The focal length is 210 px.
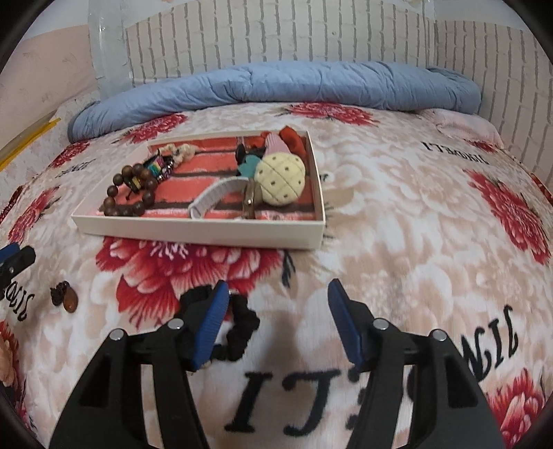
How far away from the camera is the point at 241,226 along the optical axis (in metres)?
0.180

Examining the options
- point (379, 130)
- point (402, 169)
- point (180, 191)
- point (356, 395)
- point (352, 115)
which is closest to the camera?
point (356, 395)

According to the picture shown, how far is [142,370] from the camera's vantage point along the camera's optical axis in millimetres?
111

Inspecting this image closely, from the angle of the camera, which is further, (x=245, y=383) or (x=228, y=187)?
(x=228, y=187)

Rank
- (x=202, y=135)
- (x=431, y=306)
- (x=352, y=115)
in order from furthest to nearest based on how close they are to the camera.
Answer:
(x=352, y=115) → (x=202, y=135) → (x=431, y=306)

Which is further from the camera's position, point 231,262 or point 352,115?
point 352,115

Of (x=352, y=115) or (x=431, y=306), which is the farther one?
(x=352, y=115)

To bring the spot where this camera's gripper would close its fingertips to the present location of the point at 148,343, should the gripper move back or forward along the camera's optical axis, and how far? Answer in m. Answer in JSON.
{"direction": "back", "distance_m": 0.063}

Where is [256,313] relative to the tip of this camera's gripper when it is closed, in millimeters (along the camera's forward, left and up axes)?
(28, 17, -31)

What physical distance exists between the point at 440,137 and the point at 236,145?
1.974ft

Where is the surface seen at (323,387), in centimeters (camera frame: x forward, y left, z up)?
(11.0, -3.1, -10.7)

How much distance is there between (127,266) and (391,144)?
19.41 inches

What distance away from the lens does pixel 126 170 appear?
0.803 ft

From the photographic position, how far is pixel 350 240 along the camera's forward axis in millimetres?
204

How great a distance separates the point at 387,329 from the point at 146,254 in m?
0.227

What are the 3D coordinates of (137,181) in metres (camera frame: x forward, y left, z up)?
(0.262, 0.208, 0.068)

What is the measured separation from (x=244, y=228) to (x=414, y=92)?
81.4cm

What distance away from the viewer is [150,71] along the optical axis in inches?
32.94

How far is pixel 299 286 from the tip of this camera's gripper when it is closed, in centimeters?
5.1

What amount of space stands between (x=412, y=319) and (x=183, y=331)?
0.536ft

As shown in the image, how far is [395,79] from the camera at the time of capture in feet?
1.827

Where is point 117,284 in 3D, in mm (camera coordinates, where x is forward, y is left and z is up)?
(168, 165, -59)

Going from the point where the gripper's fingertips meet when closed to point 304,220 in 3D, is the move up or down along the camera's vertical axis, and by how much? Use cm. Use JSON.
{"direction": "up", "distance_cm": 4.3}

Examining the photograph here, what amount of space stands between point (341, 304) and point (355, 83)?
30.35 inches

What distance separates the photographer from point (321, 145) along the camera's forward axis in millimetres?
369

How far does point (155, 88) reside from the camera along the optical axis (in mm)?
643

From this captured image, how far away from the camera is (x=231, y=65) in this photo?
88.1 cm
